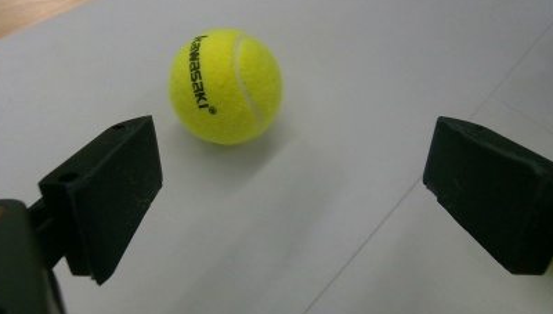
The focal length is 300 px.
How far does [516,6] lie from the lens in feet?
0.958

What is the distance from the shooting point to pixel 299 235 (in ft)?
0.558

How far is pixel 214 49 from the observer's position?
148 millimetres

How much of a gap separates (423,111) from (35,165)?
263 millimetres

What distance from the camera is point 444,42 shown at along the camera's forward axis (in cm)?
25.9

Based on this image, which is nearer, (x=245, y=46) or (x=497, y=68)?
(x=245, y=46)

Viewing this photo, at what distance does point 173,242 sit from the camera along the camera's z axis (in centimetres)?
16.4

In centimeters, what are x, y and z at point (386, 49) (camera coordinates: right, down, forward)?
(9.1, -9.0, 24.9)

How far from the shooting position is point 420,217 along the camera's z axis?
0.180 metres

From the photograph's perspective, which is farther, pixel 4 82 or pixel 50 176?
pixel 4 82

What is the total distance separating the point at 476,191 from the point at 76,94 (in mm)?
241

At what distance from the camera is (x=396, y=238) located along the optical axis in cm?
17.3

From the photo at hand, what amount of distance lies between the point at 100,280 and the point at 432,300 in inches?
6.26

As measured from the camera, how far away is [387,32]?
260 millimetres

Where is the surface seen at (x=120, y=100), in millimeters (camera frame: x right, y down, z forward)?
(-110, -40, 209)

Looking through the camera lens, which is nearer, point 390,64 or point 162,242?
point 162,242

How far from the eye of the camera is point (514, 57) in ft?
0.838

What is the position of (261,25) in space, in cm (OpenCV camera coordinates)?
(-1.2, -11.1, 25.3)

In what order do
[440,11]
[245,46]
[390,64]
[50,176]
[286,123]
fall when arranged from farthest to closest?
[440,11] > [390,64] > [286,123] > [245,46] > [50,176]

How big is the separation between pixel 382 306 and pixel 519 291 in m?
0.078

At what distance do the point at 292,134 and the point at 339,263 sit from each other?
86mm

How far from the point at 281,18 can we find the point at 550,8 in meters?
0.264

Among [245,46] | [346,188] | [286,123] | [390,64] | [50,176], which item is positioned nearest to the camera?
[50,176]
